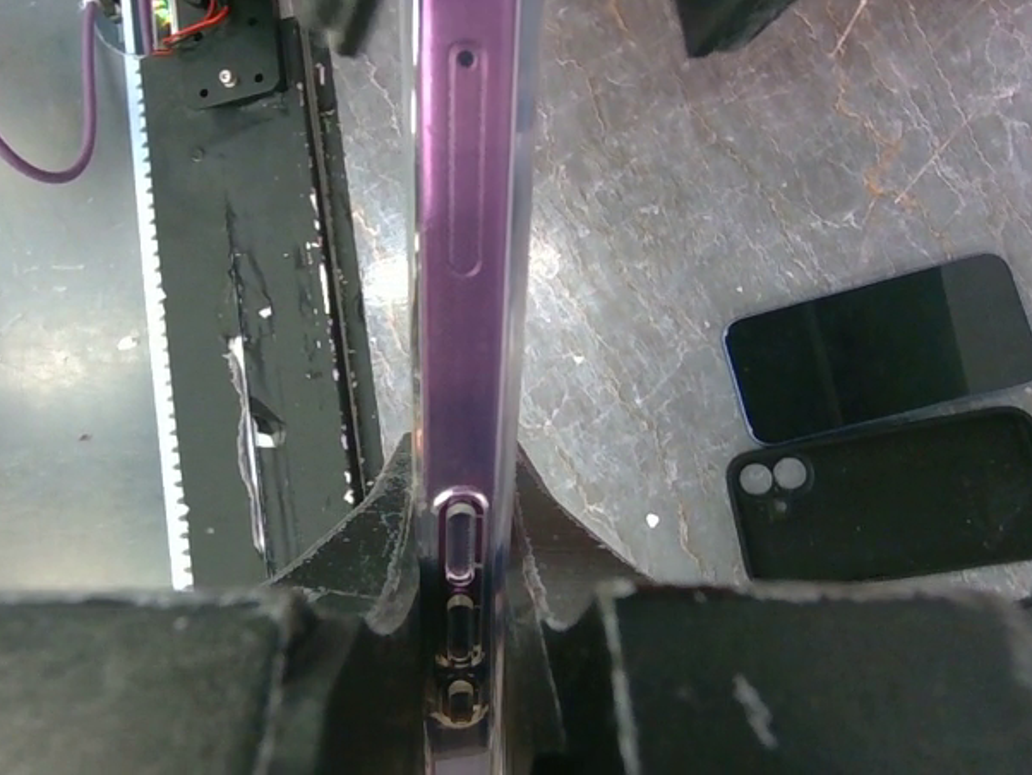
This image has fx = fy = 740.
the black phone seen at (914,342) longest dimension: 0.147 meters.
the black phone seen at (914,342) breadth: 0.069 meters.
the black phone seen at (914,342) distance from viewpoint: 0.382 meters.
